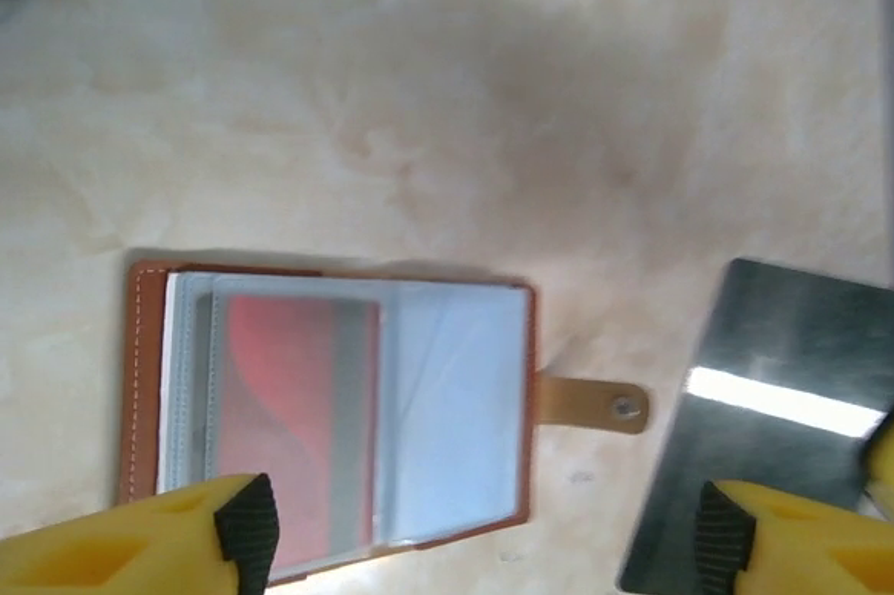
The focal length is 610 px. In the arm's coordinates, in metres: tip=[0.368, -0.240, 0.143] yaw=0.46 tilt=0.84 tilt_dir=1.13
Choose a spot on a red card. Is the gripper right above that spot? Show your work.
Red card: at (292, 413)
Where the gripper would land: (235, 409)
Gap right in the image ≈ 0.017 m
Gap up in the image ≈ -0.003 m
Image right, in the arm's axes = (cos(yaw), sin(yaw)) = (cos(0.46), sin(0.46)) = (0.896, 0.444)
Image up, in the arm's axes = (-sin(yaw), cos(yaw)) = (-0.444, 0.896)
Move = gap right × image right + gap up × image up = 0.017 × (0.896, 0.444) + (-0.003) × (-0.444, 0.896) = (0.017, 0.005) m
Goal = tip + move = (0.368, -0.240) + (0.017, 0.005) = (0.385, -0.235) m
Distance to move = √(0.017² + 0.005²) = 0.018 m
Lined up (within 0.02 m)? 0.018 < 0.02, so yes
